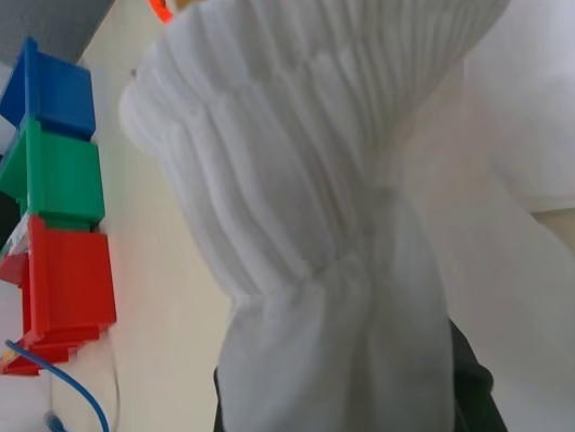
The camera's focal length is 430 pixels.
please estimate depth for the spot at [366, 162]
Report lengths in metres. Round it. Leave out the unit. 0.06
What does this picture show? A close-up of gathered white fabric held over a pale tabletop, with blue, green and red plastic bins along the left side.
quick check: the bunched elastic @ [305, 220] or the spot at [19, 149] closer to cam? bunched elastic @ [305, 220]
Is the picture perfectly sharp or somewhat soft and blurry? Somewhat soft and blurry
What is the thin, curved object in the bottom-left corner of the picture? A blue cable or cord
